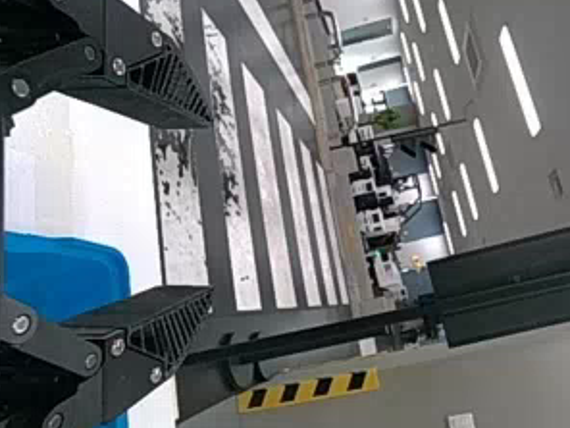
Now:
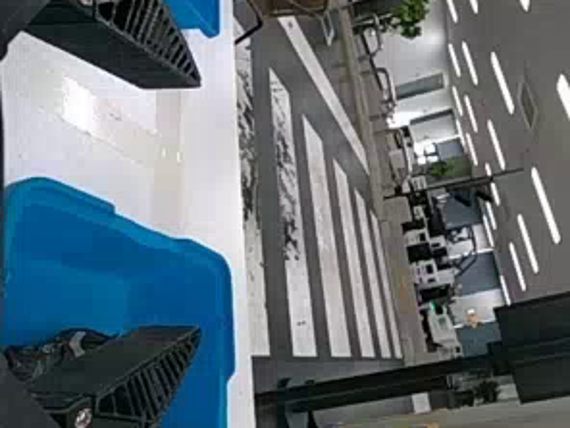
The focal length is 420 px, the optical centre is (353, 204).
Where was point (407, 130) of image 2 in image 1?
[354, 77]
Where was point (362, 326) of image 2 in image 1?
[308, 277]
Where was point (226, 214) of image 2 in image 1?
[132, 193]
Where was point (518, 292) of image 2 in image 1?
[460, 237]
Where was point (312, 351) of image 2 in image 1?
[257, 305]
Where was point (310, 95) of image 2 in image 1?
[250, 40]
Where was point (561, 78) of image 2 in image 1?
[504, 29]
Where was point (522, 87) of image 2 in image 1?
[468, 37]
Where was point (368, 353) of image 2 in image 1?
[315, 302]
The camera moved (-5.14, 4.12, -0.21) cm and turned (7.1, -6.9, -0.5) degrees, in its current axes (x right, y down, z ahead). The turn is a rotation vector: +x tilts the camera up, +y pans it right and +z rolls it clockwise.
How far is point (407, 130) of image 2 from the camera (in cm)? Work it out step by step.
Match in image 1: (354, 77)
Lens distortion: small
Without the rotation = (354, 77) rotated by (-7.1, 6.9, 0.5) degrees = (405, 132)
Shift in x = 405 - 407 = -2 px, too small to triangulate
Depth by eye: about 788.8 cm
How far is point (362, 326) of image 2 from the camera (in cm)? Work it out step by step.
Match in image 1: (308, 277)
Lens distortion: small
Without the rotation = (308, 277) rotated by (-7.1, 6.9, 0.5) degrees = (357, 331)
Shift in x = 357 - 362 = -5 px, too small to triangulate
Depth by eye: about 430.3 cm
